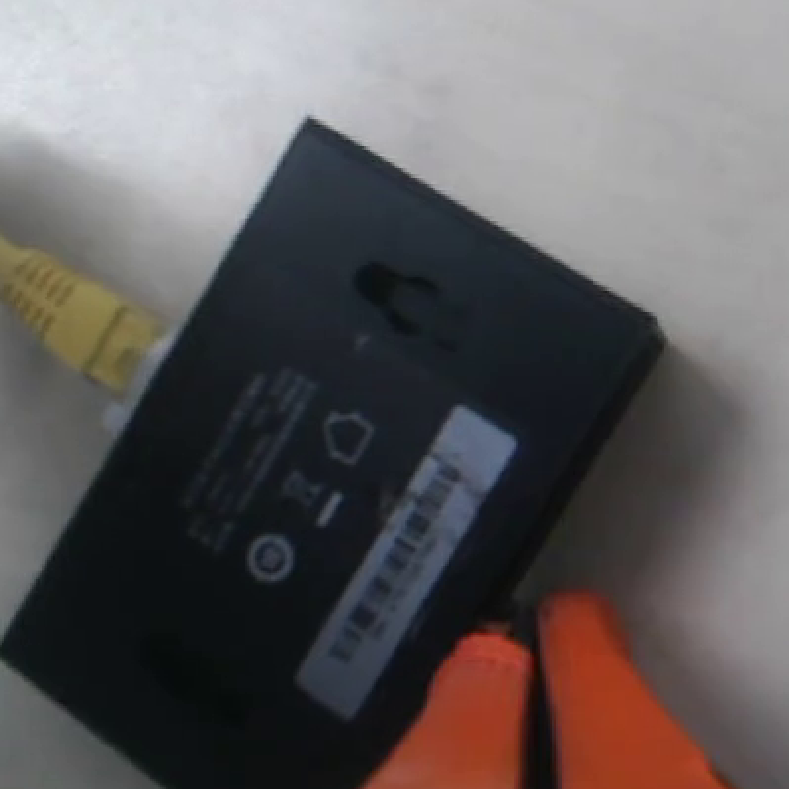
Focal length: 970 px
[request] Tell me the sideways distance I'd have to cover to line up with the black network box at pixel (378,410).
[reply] Left by 0.02 meters
